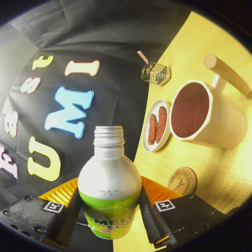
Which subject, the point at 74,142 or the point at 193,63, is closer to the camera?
the point at 193,63

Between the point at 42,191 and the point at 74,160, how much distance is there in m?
0.44

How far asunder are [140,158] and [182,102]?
0.34 metres

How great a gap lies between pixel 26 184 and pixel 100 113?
869mm

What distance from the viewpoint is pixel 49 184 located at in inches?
21.29

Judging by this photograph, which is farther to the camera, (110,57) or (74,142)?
(110,57)

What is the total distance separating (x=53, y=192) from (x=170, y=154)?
0.27 meters

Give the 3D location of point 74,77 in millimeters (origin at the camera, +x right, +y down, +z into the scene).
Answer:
(-347, -394, 680)

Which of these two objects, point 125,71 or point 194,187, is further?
point 125,71

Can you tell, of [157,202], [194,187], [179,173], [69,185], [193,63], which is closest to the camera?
[157,202]

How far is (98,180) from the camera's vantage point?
82 mm

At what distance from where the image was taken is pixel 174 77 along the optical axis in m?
0.38

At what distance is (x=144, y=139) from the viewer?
1.359 ft

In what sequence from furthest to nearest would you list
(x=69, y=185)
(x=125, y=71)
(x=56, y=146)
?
1. (x=125, y=71)
2. (x=56, y=146)
3. (x=69, y=185)

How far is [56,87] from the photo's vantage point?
2.156 feet

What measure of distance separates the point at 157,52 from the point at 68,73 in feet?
2.28

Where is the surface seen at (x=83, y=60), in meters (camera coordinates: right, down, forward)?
(-0.307, -0.591, 0.712)

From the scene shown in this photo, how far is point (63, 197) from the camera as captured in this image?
71 millimetres

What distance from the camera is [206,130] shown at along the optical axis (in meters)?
0.09

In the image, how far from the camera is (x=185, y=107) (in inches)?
5.85

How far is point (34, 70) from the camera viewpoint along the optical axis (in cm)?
67.6

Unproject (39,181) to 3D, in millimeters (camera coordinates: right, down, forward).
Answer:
(-587, 441, 536)

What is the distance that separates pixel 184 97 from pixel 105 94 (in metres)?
0.59
